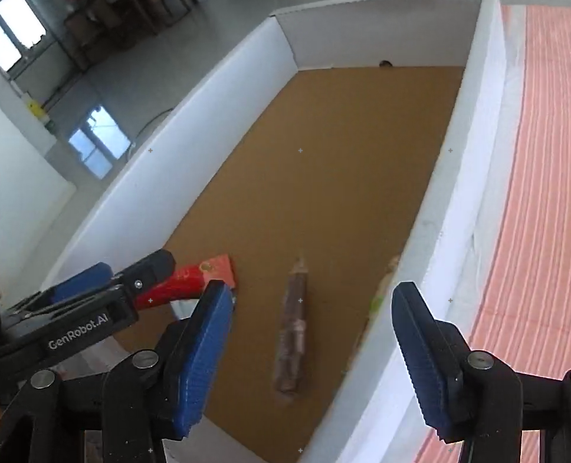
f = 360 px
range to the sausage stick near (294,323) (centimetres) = 24.9
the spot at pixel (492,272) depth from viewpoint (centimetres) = 21.9
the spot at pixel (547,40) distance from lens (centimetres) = 31.1
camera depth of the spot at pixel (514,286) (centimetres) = 20.6
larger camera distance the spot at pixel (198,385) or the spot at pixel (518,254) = spot at pixel (518,254)
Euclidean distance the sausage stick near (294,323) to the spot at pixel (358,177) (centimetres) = 13.9
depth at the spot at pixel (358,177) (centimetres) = 30.9
